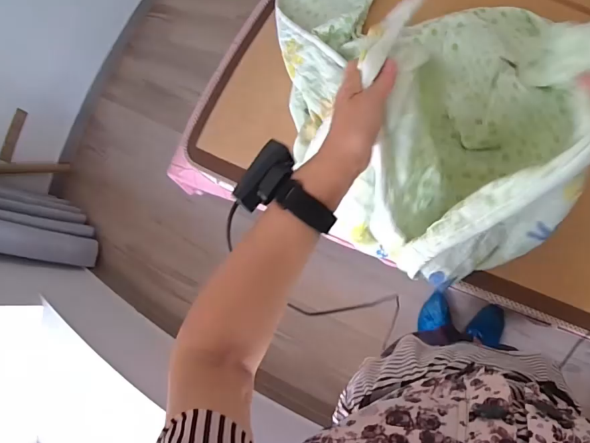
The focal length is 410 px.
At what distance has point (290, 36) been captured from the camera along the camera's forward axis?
1123 mm

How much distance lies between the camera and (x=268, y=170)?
0.391 m

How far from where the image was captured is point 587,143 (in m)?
0.325

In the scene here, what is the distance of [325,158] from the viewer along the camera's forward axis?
0.374 metres

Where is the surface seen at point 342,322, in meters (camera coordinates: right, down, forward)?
(0.159, 0.357, 1.447)

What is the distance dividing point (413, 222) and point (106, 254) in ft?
5.689

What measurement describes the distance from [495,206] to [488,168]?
0.387 m

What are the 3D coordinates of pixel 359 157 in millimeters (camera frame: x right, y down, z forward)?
(60, -60, 385)

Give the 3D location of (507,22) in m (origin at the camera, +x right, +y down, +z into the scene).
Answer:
(0.515, -0.545, 0.898)

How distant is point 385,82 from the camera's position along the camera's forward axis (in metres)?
0.383

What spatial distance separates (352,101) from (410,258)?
44.7 centimetres

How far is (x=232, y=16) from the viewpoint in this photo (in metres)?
2.155

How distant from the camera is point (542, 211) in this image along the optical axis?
0.539 meters

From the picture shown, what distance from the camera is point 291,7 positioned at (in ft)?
3.975

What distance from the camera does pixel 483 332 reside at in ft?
4.020
